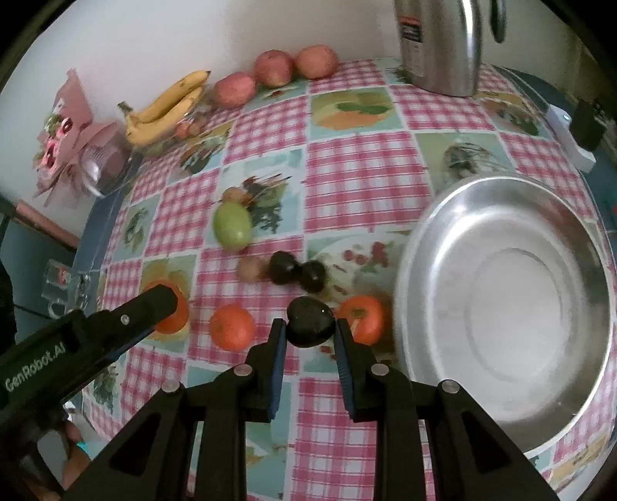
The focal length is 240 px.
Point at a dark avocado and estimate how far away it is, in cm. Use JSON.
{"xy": [311, 323], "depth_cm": 11.5}
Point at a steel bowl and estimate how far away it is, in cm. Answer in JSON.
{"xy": [420, 270], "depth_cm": 15.6}
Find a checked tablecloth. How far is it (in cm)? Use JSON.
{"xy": [347, 170], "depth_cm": 22.6}
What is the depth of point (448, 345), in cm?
14.6
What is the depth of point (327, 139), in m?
0.250
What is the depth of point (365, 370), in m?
0.081
